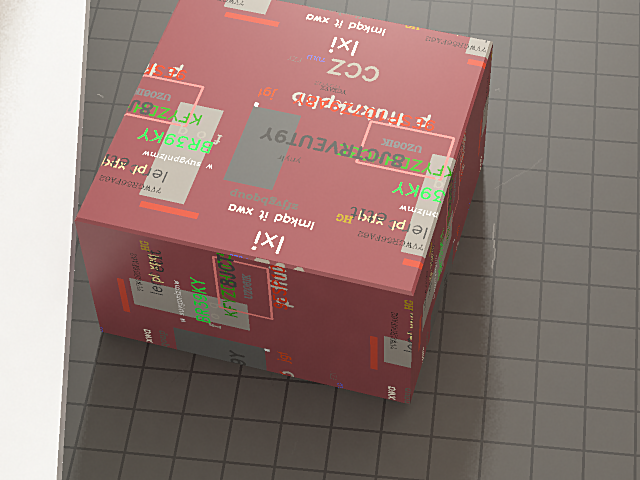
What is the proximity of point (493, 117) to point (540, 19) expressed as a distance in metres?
0.048

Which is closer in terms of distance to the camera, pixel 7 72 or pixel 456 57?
pixel 456 57

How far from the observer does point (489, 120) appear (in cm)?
54.6

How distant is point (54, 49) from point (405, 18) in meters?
0.119

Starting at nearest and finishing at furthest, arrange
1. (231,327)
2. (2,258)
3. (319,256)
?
(319,256) < (231,327) < (2,258)

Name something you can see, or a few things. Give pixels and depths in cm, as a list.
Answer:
- box (290, 191): 45.9 cm

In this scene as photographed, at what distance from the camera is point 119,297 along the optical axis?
48.1 centimetres

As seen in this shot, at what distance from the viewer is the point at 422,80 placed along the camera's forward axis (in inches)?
18.98

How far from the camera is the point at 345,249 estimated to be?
1.466ft

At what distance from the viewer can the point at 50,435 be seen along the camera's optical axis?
0.471 m

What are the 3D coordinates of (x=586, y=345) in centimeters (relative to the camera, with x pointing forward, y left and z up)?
(49.3, -7.8, -3.1)

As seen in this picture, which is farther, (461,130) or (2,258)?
(2,258)

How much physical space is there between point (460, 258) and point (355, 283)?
0.262 ft

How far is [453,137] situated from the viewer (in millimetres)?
469

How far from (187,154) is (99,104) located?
0.096 m

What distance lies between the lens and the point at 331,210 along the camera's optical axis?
0.455 m

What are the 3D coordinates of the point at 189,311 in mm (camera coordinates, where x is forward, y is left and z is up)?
(476, 37, -20)

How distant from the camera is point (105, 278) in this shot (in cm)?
47.5
